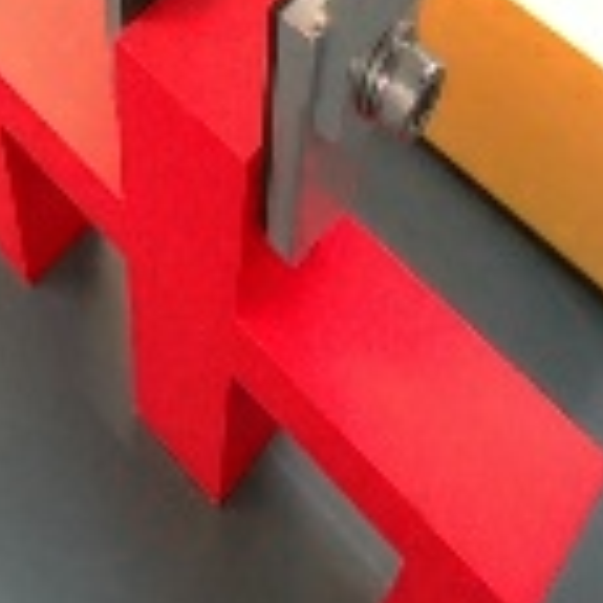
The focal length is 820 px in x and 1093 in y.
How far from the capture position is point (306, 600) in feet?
0.661

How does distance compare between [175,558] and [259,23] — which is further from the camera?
[175,558]

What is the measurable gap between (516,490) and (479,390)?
1.6cm

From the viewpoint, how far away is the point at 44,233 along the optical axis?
223 millimetres

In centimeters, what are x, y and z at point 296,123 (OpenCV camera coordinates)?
(-0.1, -2.1, 12.7)

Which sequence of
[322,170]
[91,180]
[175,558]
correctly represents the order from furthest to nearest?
[175,558]
[91,180]
[322,170]

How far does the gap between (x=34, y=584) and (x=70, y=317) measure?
5.8cm

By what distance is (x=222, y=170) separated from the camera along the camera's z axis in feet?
0.464

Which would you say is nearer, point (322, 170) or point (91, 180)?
point (322, 170)

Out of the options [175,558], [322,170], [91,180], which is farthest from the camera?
[175,558]

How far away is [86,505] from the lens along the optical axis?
0.664 ft

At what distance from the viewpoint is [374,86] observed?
12.5 centimetres

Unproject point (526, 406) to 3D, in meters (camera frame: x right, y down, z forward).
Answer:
(0.042, 0.015, 0.163)

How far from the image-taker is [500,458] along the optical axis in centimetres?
15.8

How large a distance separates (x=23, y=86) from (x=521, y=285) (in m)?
0.148

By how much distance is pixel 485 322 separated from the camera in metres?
0.243

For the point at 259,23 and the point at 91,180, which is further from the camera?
the point at 91,180

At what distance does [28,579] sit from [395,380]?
9.8 centimetres

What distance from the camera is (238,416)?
0.193m

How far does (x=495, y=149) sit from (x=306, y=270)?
10.0 cm

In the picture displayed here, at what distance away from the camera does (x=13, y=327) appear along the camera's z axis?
8.68 inches

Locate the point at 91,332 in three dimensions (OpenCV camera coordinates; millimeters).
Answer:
(-59, 7, 223)

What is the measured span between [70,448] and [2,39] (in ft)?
0.261
